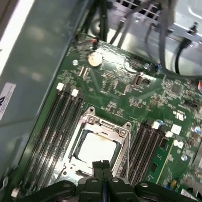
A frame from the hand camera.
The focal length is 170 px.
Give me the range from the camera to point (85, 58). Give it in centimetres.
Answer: ~23.3 centimetres.
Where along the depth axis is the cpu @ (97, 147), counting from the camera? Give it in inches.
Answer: ~8.7 inches.
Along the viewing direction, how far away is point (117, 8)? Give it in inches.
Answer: ~10.1 inches.
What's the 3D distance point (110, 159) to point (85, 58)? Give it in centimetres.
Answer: ~14.3 centimetres.
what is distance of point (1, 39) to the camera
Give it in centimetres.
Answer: ~7.8 centimetres.
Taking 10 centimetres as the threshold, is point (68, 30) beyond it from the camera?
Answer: Yes.
